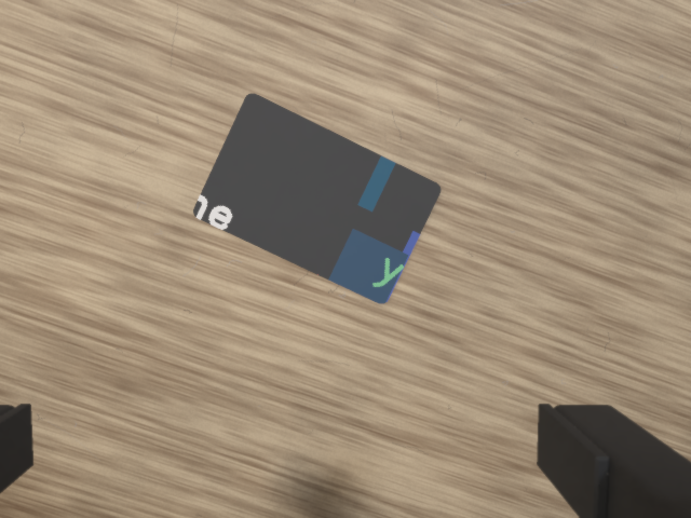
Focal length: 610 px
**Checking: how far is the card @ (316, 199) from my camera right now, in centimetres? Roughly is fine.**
24 centimeters

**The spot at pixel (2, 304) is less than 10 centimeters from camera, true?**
nope

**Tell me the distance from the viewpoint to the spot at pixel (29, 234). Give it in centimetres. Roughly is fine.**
24 centimeters

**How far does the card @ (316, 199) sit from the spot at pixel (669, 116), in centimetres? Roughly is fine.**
15 centimeters

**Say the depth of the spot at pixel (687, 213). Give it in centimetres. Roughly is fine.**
26 centimeters

